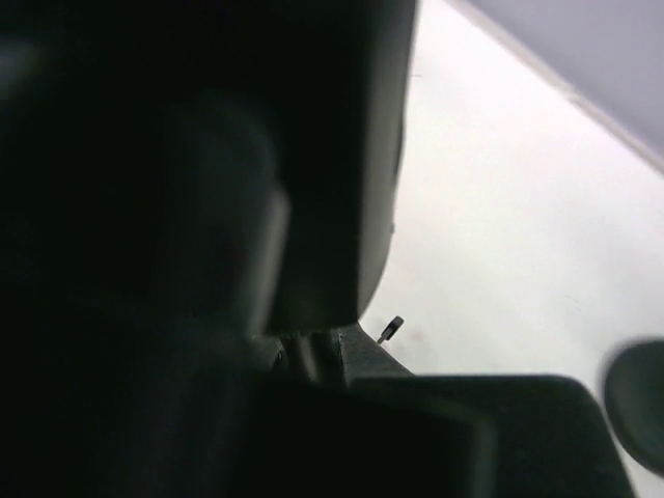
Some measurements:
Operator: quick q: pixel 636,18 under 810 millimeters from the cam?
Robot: yes
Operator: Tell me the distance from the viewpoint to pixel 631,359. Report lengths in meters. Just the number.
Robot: 0.335
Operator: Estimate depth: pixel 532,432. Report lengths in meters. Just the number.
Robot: 0.031
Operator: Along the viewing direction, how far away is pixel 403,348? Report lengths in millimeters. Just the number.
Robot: 353
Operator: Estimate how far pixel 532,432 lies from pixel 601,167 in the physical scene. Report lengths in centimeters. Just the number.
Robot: 48.7
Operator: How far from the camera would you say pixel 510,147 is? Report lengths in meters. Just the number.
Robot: 0.440
